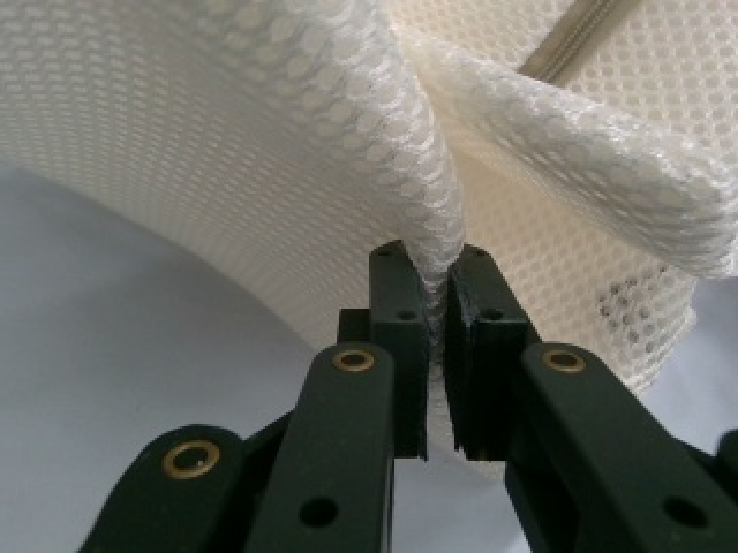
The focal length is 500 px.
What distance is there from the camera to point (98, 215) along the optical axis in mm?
207

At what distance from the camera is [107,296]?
0.634 feet

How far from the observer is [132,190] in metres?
0.17

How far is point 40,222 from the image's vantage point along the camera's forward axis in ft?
0.65

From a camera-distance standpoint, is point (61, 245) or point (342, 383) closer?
point (342, 383)

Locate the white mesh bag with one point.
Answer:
(268, 148)

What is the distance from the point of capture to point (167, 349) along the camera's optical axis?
0.628 feet

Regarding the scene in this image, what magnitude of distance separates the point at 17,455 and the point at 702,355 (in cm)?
34.2

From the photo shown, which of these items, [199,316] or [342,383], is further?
[199,316]

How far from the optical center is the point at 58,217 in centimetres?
20.1

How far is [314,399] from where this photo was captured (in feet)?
0.22

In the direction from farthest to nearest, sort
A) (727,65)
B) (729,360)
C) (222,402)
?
(729,360), (222,402), (727,65)

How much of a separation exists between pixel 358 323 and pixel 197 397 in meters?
0.12

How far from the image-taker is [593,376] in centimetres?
7.1

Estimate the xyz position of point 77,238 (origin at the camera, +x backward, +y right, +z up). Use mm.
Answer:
(-199, -117, 15)

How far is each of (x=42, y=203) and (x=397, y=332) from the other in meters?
0.18

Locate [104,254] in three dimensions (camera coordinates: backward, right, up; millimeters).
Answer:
(-200, -106, 9)

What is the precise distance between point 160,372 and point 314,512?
0.15 metres
